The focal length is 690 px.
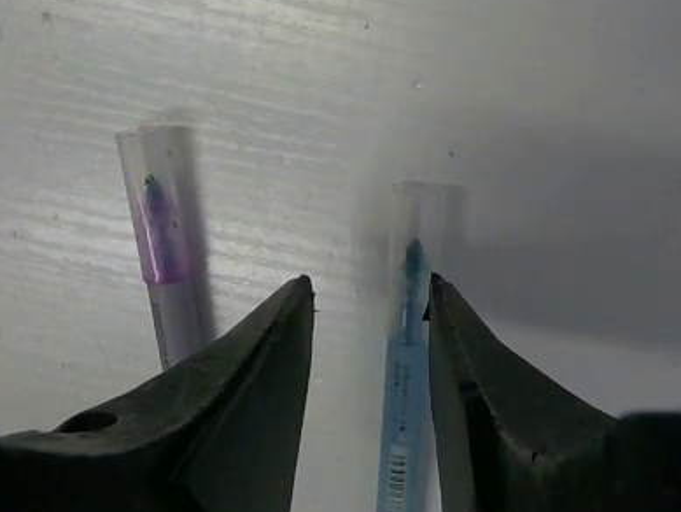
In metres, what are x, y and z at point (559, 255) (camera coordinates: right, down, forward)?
(0.051, 0.000, 0.159)

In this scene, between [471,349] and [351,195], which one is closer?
[471,349]

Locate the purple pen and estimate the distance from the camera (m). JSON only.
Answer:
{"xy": [172, 276], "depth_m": 0.178}

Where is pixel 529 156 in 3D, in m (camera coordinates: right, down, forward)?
(0.043, -0.022, 0.153)

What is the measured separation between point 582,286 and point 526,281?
0.043 ft

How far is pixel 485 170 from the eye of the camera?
0.511ft

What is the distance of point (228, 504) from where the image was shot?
8.7 centimetres

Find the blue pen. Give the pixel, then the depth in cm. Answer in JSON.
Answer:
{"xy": [400, 460], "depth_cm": 18.1}

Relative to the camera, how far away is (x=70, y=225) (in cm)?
18.3

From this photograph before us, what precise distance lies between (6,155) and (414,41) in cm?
10.7

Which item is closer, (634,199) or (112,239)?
(634,199)

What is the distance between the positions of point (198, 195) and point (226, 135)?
17mm

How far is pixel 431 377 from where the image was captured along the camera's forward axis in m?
0.163

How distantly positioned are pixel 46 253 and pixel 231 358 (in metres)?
0.107

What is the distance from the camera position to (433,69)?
0.150 meters

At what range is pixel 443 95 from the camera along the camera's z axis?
5.98 inches

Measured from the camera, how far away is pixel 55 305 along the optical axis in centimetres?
19.2

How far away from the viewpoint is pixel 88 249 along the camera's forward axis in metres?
0.184

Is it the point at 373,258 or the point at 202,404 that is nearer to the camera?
the point at 202,404
